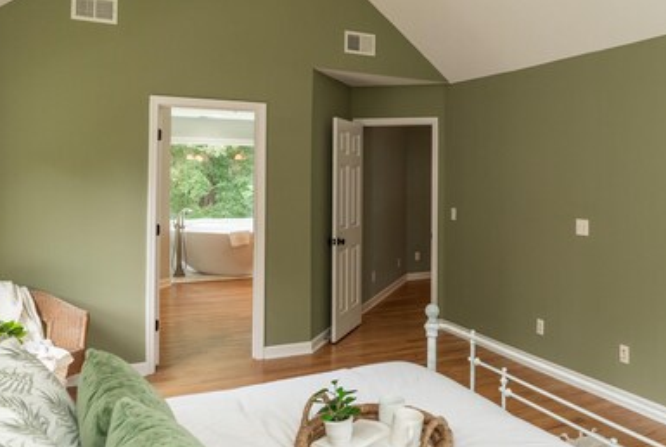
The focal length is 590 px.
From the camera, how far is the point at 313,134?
4975mm

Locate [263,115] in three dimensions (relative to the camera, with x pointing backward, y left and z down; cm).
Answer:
(-480, 53, -87)

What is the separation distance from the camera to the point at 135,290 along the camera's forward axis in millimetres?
4556

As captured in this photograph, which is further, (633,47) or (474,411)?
(633,47)

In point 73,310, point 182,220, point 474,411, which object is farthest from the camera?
point 182,220

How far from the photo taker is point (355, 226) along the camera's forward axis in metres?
5.78

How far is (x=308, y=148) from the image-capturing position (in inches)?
194

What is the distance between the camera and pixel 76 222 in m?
4.43

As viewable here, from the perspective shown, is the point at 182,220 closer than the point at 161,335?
No

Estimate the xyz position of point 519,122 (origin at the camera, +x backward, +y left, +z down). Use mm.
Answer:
(-4591, -1508, -818)

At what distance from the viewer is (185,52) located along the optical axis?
15.0 feet

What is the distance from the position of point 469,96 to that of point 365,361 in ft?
8.07

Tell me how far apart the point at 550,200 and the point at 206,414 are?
316 centimetres

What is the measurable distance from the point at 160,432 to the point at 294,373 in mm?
3463

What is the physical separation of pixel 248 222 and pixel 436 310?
7.70m

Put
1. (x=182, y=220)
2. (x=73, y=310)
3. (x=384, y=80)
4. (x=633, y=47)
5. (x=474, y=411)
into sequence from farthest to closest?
(x=182, y=220), (x=384, y=80), (x=73, y=310), (x=633, y=47), (x=474, y=411)

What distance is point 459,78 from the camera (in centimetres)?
523

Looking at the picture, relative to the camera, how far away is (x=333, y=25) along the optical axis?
492 cm

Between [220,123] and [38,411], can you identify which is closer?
[38,411]

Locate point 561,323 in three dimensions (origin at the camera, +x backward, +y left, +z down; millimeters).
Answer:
(-4254, -1701, 741)

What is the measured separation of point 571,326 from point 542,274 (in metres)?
0.47

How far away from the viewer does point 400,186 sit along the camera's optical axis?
7903 mm

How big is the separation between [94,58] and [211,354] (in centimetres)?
243
